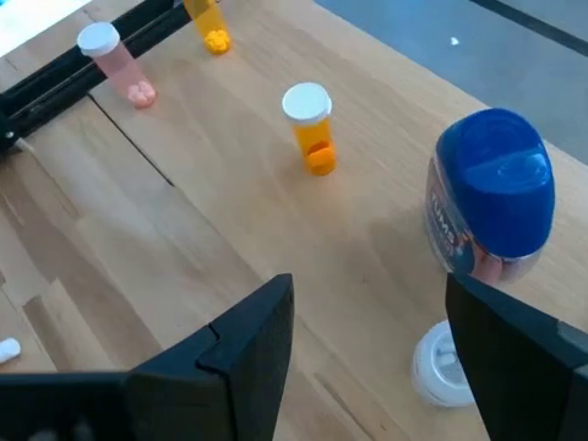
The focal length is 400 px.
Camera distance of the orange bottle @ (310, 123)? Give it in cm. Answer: It's roughly 21.7 centimeters from the lens.
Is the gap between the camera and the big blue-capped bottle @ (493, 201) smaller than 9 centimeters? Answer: no
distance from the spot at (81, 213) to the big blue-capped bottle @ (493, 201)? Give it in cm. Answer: About 46.9 centimeters apart.
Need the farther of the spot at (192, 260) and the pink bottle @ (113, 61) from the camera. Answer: The spot at (192, 260) is more distant.
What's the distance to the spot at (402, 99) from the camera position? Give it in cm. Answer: 28.2 centimeters.
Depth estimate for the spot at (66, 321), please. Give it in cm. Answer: The spot at (66, 321) sits about 42.9 centimeters away.
